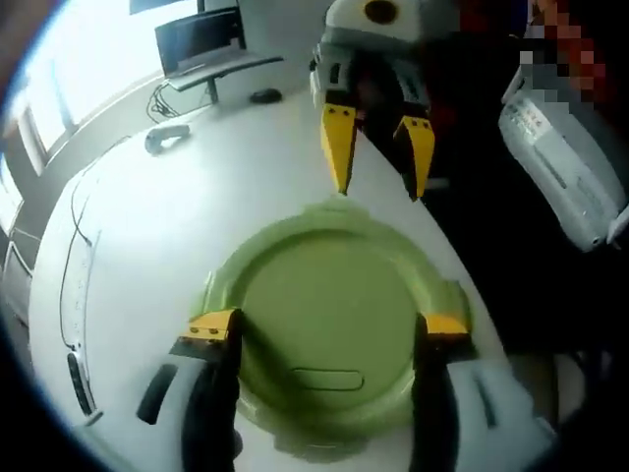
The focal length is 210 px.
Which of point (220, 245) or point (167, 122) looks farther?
point (167, 122)

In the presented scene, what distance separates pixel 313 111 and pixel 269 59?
28.0cm

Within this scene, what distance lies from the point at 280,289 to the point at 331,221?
63 mm

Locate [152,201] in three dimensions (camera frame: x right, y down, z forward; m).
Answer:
(-0.290, -0.045, 0.273)

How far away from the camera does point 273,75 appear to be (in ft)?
2.778

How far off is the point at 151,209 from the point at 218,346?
31.1 centimetres

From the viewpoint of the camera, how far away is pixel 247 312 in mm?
123

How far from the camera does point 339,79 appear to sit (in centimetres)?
12.5

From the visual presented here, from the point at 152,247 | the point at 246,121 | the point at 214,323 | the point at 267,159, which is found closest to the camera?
the point at 214,323

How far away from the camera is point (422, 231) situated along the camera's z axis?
248 millimetres

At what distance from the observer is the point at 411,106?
0.121 m

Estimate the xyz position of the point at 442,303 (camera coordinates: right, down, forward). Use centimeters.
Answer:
(8.3, 5.2, 11.7)

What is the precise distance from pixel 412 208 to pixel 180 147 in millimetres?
488

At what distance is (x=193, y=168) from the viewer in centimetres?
32.0

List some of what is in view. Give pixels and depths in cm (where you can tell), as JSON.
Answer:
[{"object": "white table", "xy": [147, 246], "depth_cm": 22.1}, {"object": "cable", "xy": [66, 266]}, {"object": "monitor", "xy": [202, 44]}, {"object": "mouse", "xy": [263, 96], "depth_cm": 48.7}]

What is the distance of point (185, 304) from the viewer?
0.183 metres

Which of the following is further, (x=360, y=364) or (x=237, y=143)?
(x=237, y=143)

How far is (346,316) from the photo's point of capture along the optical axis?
0.124 metres
